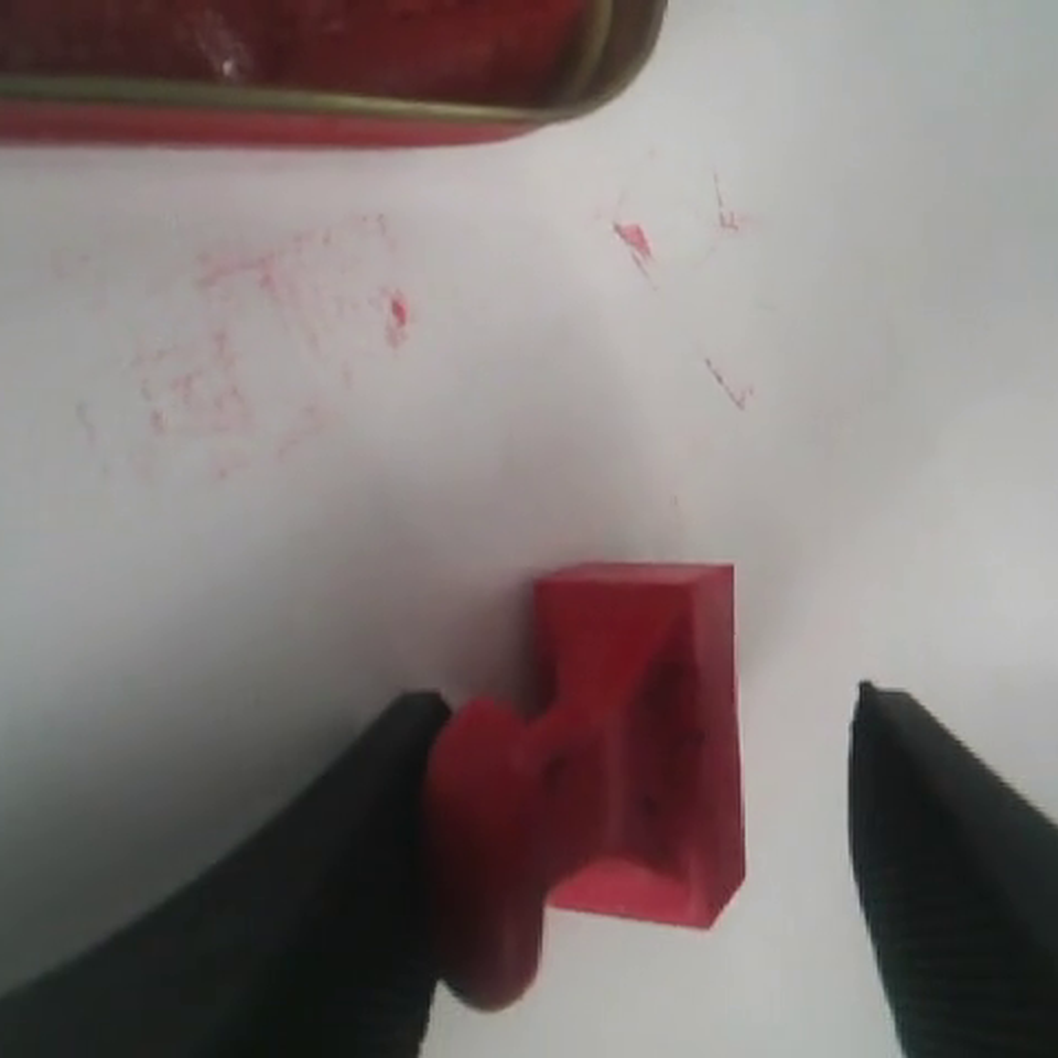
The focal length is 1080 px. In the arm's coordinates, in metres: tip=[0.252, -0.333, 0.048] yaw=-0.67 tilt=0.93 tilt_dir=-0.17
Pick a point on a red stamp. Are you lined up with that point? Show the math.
Red stamp: at (635, 761)
Spot straight below the gripper: (637, 766)
Gap right in the image ≈ 0.001 m
Gap up in the image ≈ 0.001 m
Image right, in the arm's axes = (cos(yaw), sin(yaw)) = (cos(-0.67), sin(-0.67)) = (0.784, -0.621)
Image up, in the arm's axes = (-sin(yaw), cos(yaw)) = (0.621, 0.784)
Move = gap right * image right + gap up * image up = 0.001 * (0.784, -0.621) + 0.001 * (0.621, 0.784) = (0.001, 0.000) m
New position = tip + move = (0.252, -0.333) + (0.001, 0.000) = (0.253, -0.333) m
Distance to move = sqrt(0.001^2 + 0.000^2) = 0.001 m
Lined up (within 0.02 m)? 0.001 < 0.02, so yes
